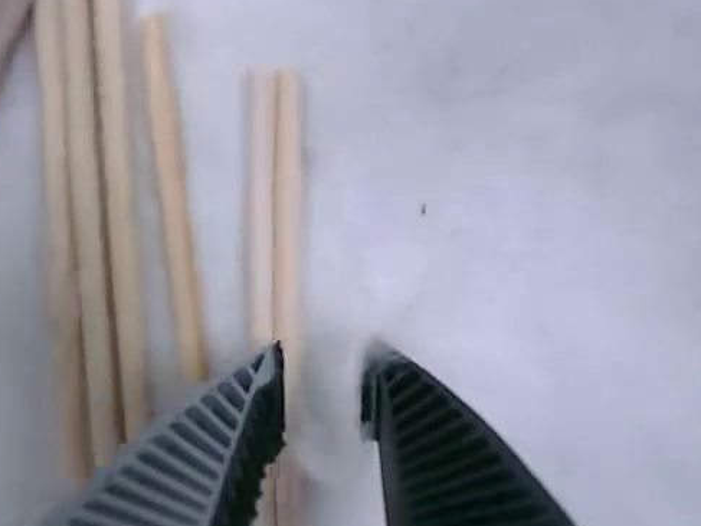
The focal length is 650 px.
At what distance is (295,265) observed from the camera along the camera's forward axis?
138 mm

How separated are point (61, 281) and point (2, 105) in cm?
4.0

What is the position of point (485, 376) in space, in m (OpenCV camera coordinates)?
(0.029, 0.024, 0.141)

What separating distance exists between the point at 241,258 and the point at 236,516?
59 millimetres

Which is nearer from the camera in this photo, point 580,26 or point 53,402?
point 580,26

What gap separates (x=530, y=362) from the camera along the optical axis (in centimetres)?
13.9

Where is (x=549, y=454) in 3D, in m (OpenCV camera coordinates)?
(0.043, 0.041, 0.144)

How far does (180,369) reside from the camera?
146 millimetres

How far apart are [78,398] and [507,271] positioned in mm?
101

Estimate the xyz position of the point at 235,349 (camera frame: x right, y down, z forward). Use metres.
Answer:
(-0.026, 0.019, 0.144)

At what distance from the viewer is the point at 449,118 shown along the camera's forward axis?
12.9 cm

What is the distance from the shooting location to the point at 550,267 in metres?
0.134

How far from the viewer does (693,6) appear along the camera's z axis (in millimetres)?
121

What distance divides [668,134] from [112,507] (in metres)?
0.115

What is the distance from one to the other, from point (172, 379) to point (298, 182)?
55 millimetres

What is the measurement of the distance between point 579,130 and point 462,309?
4.2 centimetres

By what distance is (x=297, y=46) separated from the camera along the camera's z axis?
12.8 cm

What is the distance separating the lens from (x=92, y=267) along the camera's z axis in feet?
0.465

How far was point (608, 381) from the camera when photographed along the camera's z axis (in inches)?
5.47
